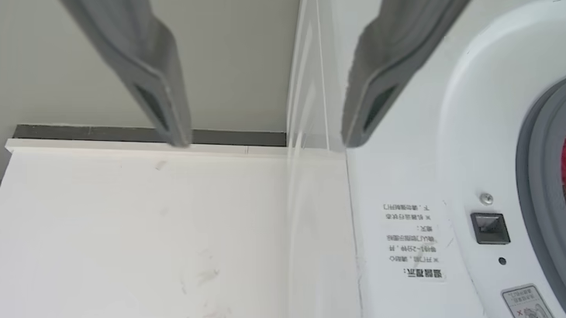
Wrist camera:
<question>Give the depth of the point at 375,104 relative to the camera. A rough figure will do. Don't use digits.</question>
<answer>Ninety-six millimetres</answer>
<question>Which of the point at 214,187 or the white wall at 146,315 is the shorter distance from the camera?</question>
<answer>The white wall at 146,315</answer>
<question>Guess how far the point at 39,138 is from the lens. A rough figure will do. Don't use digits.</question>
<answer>Nine hundred twenty-five millimetres</answer>
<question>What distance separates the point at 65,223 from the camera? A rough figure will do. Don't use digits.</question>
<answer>Eight hundred forty millimetres</answer>
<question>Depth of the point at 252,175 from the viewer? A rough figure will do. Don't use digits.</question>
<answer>Nine hundred fifty millimetres</answer>
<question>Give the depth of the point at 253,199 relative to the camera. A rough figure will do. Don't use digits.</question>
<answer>Nine hundred eighteen millimetres</answer>
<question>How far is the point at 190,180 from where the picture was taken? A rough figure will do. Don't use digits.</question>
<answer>Nine hundred twenty-six millimetres</answer>
